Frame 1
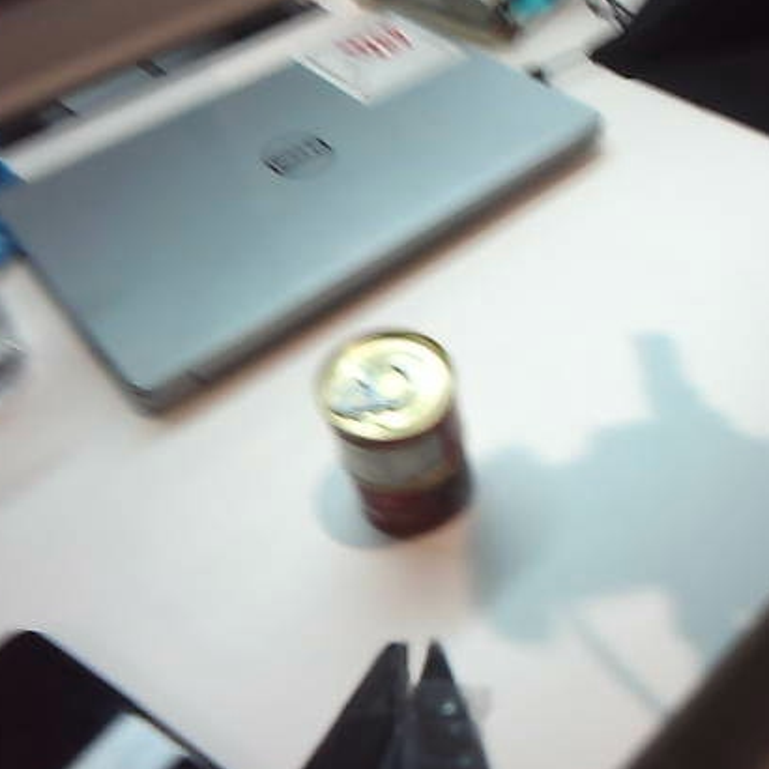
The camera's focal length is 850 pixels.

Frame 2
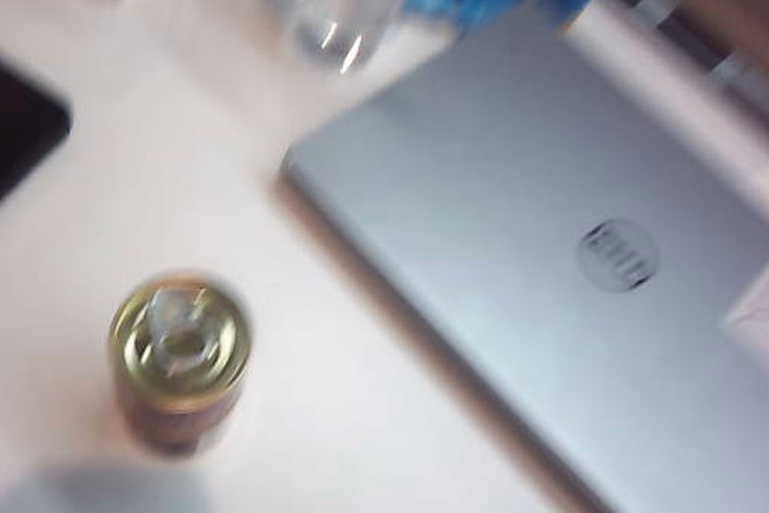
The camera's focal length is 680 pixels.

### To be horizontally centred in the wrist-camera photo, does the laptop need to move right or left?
left

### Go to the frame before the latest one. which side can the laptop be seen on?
left

